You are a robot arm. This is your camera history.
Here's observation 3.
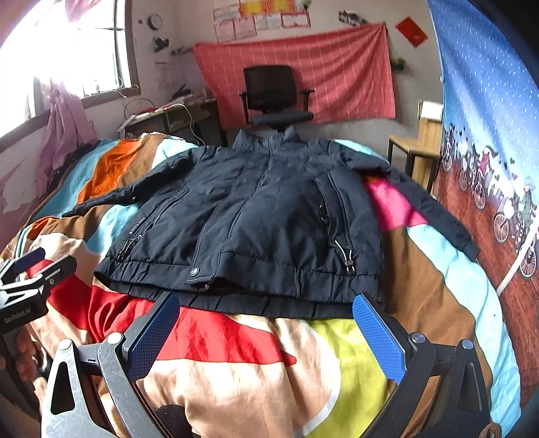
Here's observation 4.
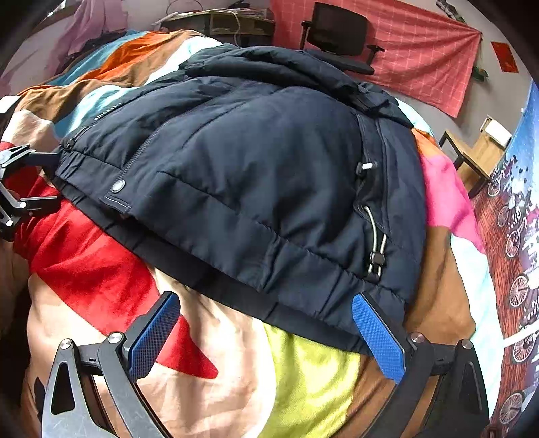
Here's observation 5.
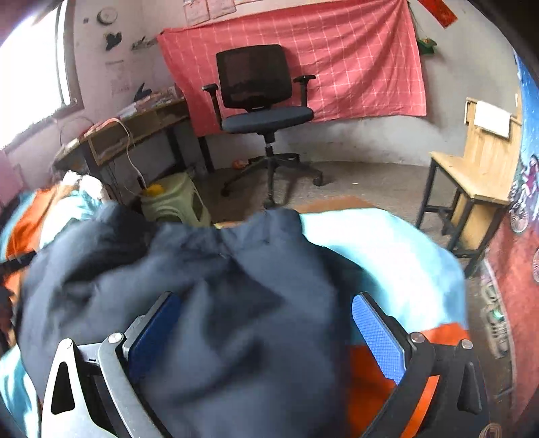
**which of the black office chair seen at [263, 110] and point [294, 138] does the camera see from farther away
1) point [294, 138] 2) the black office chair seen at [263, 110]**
1

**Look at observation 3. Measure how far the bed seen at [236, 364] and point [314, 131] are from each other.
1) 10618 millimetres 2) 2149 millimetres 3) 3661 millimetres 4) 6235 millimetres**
2

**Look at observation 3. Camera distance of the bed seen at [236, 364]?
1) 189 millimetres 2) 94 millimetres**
1

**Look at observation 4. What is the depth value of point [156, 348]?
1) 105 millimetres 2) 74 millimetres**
2

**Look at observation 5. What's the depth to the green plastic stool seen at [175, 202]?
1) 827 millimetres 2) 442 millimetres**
1

